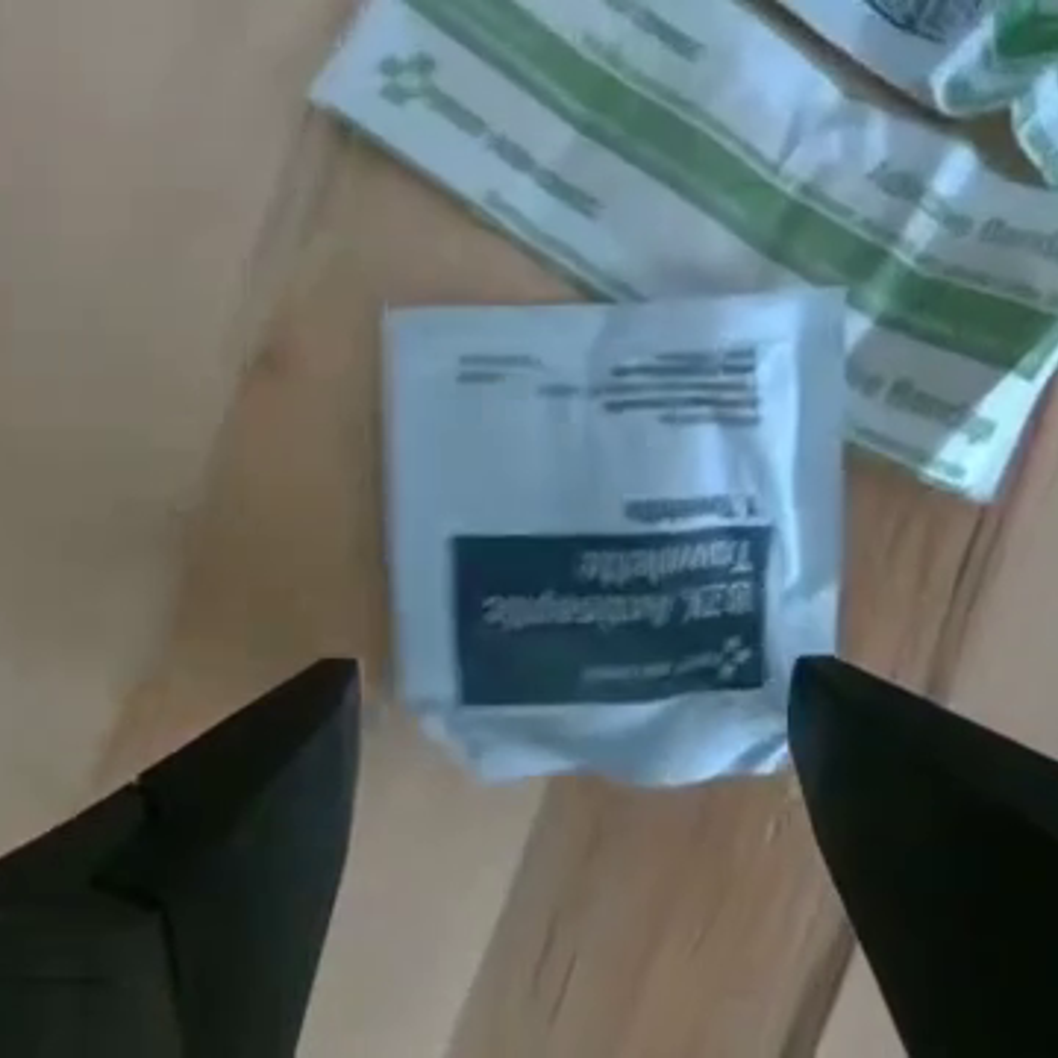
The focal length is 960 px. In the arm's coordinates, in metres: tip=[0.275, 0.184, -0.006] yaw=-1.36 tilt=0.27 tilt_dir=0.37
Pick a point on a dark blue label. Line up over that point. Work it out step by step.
Dark blue label: pixel (615, 559)
Spot straight below the gripper: (592, 689)
Offset right in the image ≈ 0.002 m
Offset up in the image ≈ 0.016 m
Image right, in the arm's axes = (cos(yaw), sin(yaw)) = (cos(-1.36), sin(-1.36)) = (0.209, -0.978)
Image up, in the arm's axes = (-sin(yaw), cos(yaw)) = (0.978, 0.209)
Move = offset right * image right + offset up * image up = 0.002 * (0.209, -0.978) + 0.016 * (0.978, 0.209) = (0.016, 0.001) m
Goal = tip + move = (0.275, 0.184) + (0.016, 0.001) = (0.291, 0.185) m
Length of the move = sqrt(0.016^2 + 0.001^2) = 0.016 m
Lined up before moving (within 0.02 m)? 0.016 < 0.02, so yes
